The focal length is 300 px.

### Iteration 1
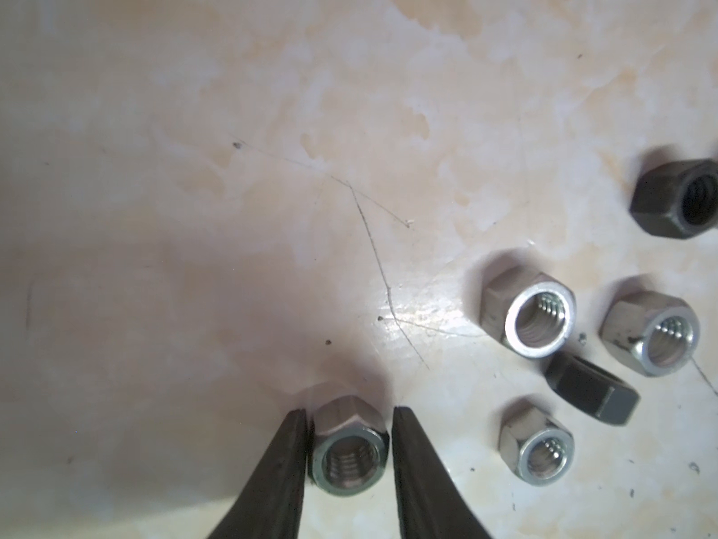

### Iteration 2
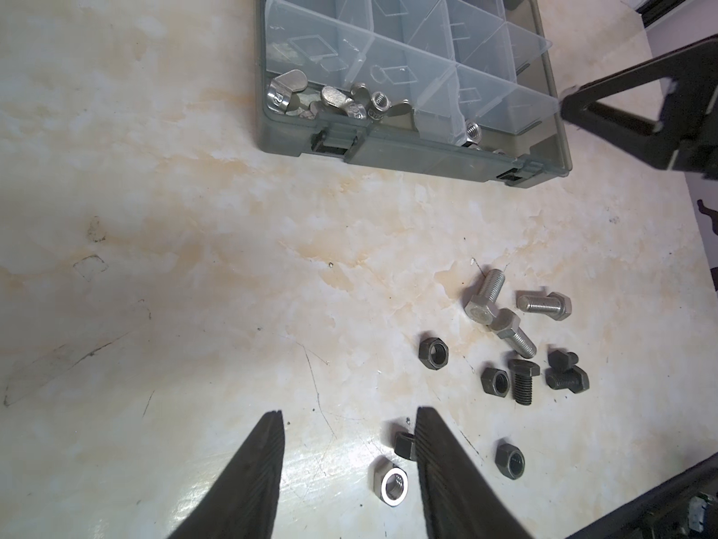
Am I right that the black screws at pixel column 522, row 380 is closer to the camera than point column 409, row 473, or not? no
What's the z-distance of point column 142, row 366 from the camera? ~0.166 m
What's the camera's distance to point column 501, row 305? ~0.298 m
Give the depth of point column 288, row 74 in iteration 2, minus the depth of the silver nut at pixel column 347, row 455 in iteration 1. 0.114 m
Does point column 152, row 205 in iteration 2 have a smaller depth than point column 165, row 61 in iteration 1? no
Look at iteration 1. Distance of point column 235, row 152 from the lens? ~0.078 m
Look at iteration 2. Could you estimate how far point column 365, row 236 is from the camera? ~0.243 m
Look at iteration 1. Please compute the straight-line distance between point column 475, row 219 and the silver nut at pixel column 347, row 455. ~0.082 m
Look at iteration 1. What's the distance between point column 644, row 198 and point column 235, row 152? ~0.128 m
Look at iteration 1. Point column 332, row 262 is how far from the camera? ~0.090 m
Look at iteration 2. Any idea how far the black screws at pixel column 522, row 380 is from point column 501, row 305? ~0.063 m
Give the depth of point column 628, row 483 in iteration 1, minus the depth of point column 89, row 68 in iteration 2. -0.038 m
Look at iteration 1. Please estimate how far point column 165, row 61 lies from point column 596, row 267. ~0.144 m
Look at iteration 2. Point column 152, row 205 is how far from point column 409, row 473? ~0.246 m
